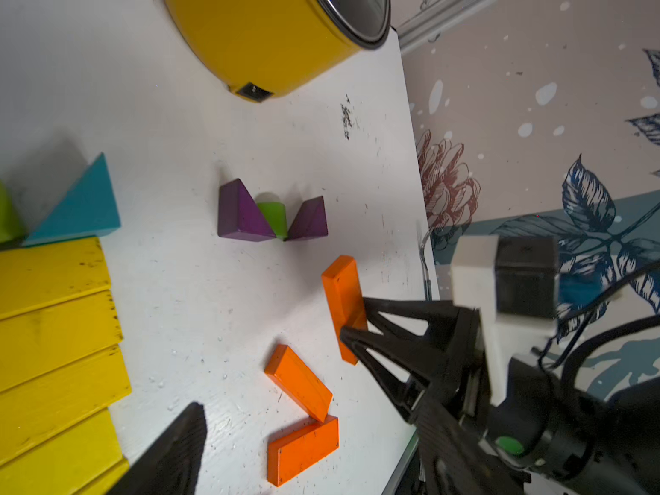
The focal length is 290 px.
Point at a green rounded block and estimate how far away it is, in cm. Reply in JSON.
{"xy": [271, 209], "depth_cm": 27.0}
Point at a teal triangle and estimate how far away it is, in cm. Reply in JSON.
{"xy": [83, 216], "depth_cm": 15.0}
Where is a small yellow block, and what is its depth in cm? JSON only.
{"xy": [95, 387], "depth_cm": 15.7}
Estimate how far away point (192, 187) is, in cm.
23.0
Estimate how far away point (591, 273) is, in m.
0.526
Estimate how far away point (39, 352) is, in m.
0.143
